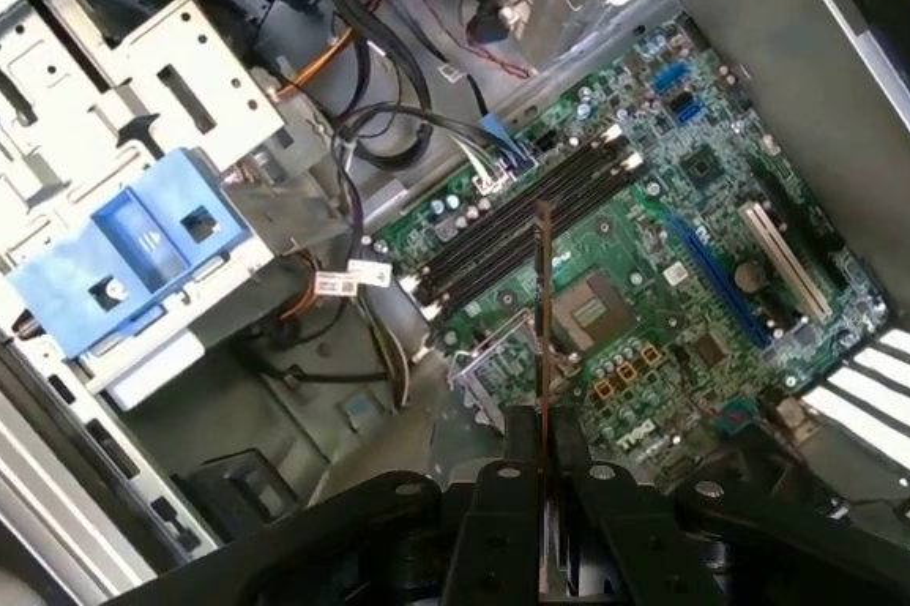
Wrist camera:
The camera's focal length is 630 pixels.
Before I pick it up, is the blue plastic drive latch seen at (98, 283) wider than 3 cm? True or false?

True

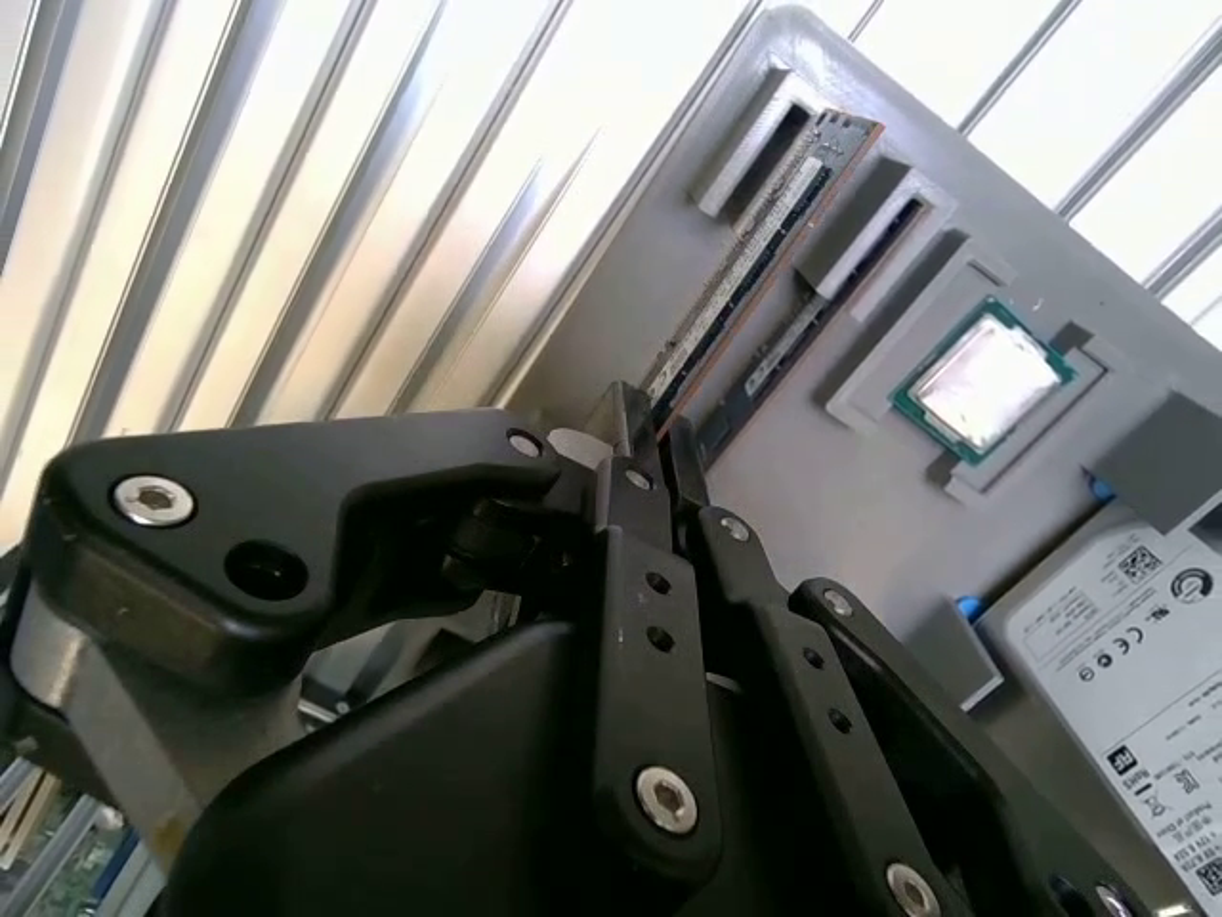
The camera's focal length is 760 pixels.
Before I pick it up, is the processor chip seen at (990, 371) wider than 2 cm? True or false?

True

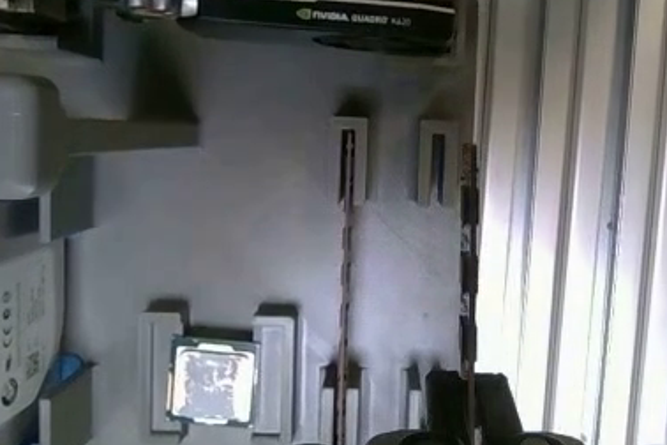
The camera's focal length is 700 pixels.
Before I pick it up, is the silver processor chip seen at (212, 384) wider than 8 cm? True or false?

False

